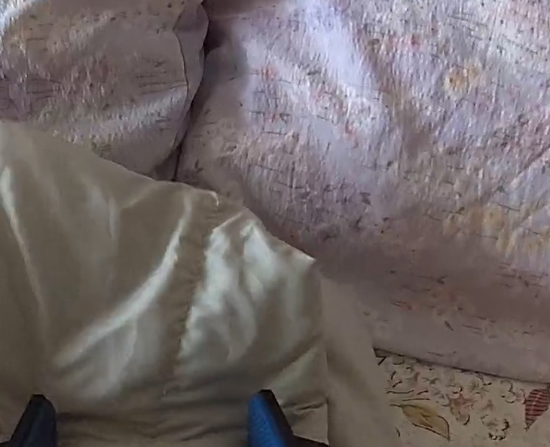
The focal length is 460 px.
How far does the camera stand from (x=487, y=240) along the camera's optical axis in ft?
0.69

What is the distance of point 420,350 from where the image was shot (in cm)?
21.8

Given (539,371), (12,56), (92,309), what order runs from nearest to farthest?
(92,309) < (12,56) < (539,371)

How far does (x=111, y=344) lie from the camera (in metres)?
0.11

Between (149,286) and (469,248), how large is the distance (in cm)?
16.1

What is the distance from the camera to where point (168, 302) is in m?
0.11

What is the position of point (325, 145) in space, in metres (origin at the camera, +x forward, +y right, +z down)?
(0.214, 0.024, -0.036)

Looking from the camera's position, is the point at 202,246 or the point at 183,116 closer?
the point at 202,246

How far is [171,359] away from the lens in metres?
0.11

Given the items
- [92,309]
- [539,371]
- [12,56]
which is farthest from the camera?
[539,371]

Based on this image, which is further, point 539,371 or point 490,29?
point 539,371

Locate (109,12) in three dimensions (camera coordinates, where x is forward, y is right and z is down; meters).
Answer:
(0.198, -0.072, -0.104)

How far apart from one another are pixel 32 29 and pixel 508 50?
8.63 inches

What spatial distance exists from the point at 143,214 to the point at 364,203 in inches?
4.62

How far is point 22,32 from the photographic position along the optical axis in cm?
18.3

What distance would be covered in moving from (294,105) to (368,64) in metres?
0.04

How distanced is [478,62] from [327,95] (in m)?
0.07

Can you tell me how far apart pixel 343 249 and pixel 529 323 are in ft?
0.36

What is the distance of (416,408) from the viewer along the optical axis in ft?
0.64

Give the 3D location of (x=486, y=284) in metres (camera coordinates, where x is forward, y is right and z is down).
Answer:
(0.216, 0.108, 0.026)

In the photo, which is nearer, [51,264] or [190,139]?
[51,264]

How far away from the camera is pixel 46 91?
0.20m

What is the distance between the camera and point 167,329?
0.359 feet
